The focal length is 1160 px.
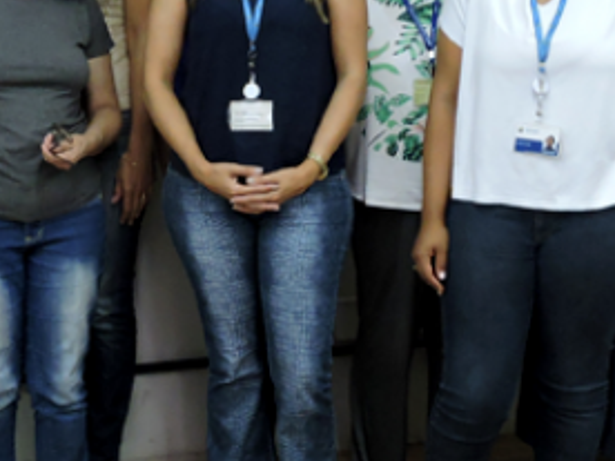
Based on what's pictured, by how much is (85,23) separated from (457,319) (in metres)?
0.96

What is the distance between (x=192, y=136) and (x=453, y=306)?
59cm

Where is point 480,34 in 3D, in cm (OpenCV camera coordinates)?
(31, -35, 209)

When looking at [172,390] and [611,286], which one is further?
[172,390]

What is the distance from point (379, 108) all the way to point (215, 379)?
67 centimetres

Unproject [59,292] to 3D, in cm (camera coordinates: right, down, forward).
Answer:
(-51, 13, 236)

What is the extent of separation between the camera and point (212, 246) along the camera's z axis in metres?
2.23

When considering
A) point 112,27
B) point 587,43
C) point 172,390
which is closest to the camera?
point 587,43

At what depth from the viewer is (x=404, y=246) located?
2.52 metres

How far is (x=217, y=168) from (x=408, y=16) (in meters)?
0.59

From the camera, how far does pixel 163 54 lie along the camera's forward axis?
2194mm

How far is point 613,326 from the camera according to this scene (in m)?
2.18

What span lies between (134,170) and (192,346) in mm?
763

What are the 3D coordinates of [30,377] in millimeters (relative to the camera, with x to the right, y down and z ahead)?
(-586, 310, 2429)

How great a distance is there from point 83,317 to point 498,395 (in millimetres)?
859

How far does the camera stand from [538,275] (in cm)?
214

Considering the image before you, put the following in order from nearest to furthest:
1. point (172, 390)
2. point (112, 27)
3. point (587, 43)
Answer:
point (587, 43)
point (112, 27)
point (172, 390)

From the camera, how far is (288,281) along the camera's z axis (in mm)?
2223

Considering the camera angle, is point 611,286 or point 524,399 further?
point 524,399

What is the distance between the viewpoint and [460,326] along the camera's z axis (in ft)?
7.17

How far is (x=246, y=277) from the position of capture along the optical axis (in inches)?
89.3

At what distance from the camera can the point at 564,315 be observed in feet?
7.01

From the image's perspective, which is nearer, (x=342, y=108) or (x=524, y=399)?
(x=342, y=108)
